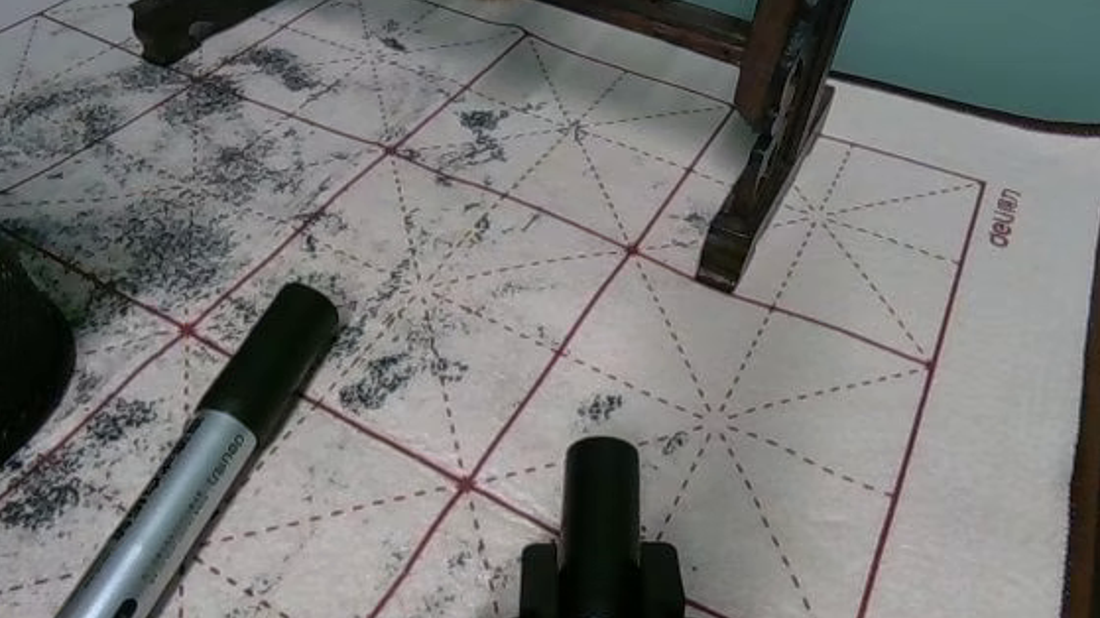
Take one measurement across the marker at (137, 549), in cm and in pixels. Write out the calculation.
Physical span ≈ 1.6 cm
Edge pixels: (112, 532), (173, 575)
Span in pixels = √((173 - 112)² + (575 - 532)²) = 75 px
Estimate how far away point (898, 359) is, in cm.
22.7
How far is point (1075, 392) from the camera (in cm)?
21.9
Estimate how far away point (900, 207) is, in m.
0.272
